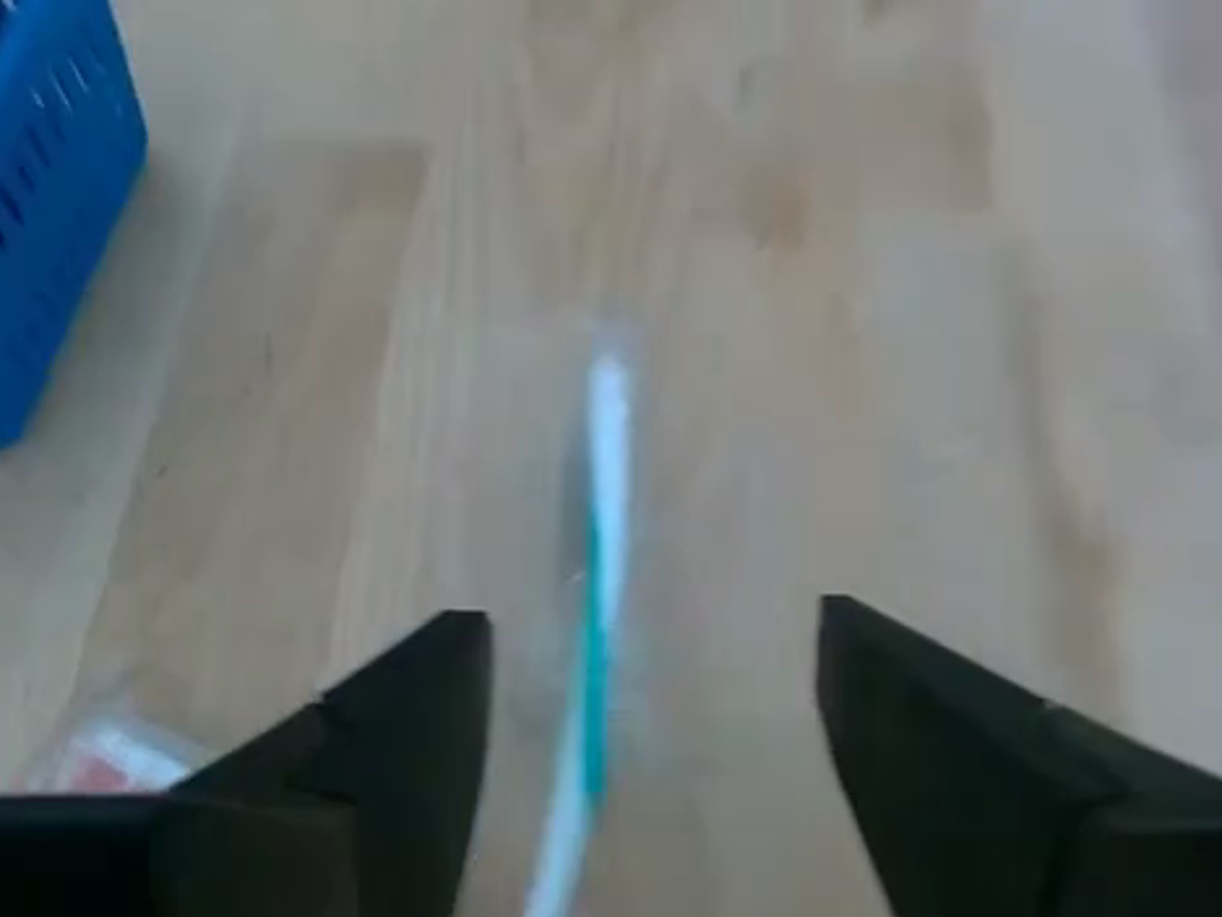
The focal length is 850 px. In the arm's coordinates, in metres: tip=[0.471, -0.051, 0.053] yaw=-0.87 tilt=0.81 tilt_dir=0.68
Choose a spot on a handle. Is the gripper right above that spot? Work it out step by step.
Handle: pixel (597, 639)
Where the gripper would land: (623, 711)
Error right in the picture ≈ -0.005 m
Error up in the picture ≈ 0.013 m
Picture right, in the arm's axes = (cos(yaw), sin(yaw)) = (cos(-0.87), sin(-0.87)) = (0.645, -0.764)
Picture up, in the arm's axes = (-sin(yaw), cos(yaw)) = (0.764, 0.645)
Move = error right × picture right + error up × picture up = -0.005 × (0.645, -0.764) + 0.013 × (0.764, 0.645) = (0.007, 0.012) m
New position = tip + move = (0.471, -0.051) + (0.007, 0.012) = (0.478, -0.039) m
Length of the move = √(0.007² + 0.012²) = 0.014 m
Lined up (within 0.02 m)? 0.014 < 0.02, so yes
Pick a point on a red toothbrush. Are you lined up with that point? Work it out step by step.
Red toothbrush: pixel (123, 756)
Where the gripper would land: (623, 711)
Error right in the picture ≈ -0.094 m
Error up in the picture ≈ -0.009 m
Picture right, in the arm's axes = (cos(yaw), sin(yaw)) = (cos(-0.87), sin(-0.87)) = (0.645, -0.764)
Picture up, in the arm's axes = (-sin(yaw), cos(yaw)) = (0.764, 0.645)
Move = error right × picture right + error up × picture up = -0.094 × (0.645, -0.764) + (-0.009) × (0.764, 0.645) = (-0.068, 0.066) m
New position = tip + move = (0.471, -0.051) + (-0.068, 0.066) = (0.403, 0.015) m
Length of the move = √((-0.068)² + 0.066²) = 0.095 m
Lined up (within 0.02 m)? 0.095 ≥ 0.02, so no
